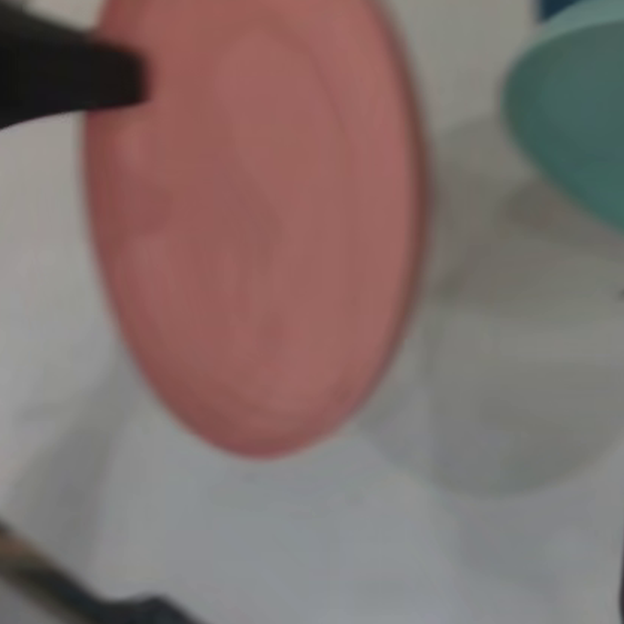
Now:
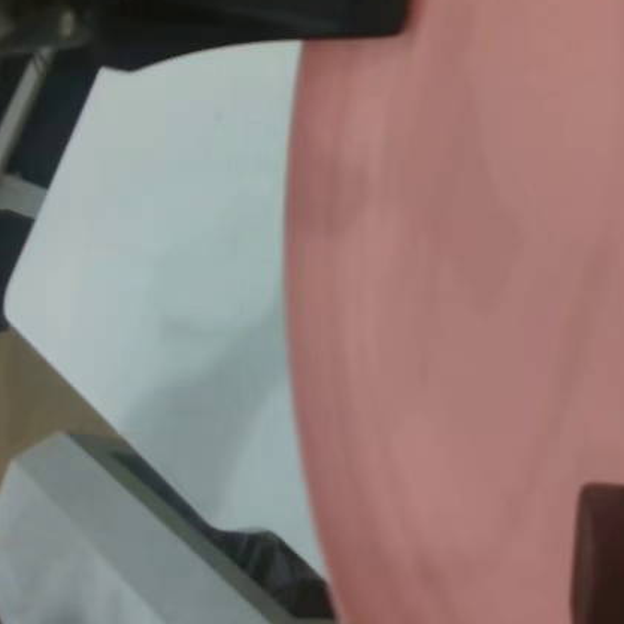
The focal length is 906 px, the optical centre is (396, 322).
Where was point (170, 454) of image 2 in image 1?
[59, 541]
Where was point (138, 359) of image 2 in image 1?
[22, 457]
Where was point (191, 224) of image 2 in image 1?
[65, 327]
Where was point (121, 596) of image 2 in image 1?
out of view
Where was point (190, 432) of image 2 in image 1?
[75, 518]
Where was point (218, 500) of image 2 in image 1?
[106, 577]
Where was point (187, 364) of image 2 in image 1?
[69, 456]
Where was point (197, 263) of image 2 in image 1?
[73, 362]
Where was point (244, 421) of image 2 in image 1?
[125, 500]
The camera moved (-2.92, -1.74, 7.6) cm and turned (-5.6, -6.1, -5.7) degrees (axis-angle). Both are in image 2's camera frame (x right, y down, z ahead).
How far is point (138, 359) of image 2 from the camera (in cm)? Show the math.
Same point in image 1: (22, 457)
Lens distortion: small
With the camera's turn undone = (22, 457) rotated by (5.6, 6.1, 5.7) degrees = (126, 333)
Parallax in y = 333 - 359 = -26 px
Pixels from centre = 333 - 322 = 11 px
Depth = (focal length · move down - pixels from centre · move ahead) / parallax = (906 · (-1.74) - 11 · 7.6) / (-26) = (-1576.44 - 83.6) / (-26) = -1660.04 / (-26) = 63.8 cm
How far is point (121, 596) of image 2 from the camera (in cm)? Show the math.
Same point in image 1: out of view, so can't triangulate
Depth by eye ≈ 132.4 cm
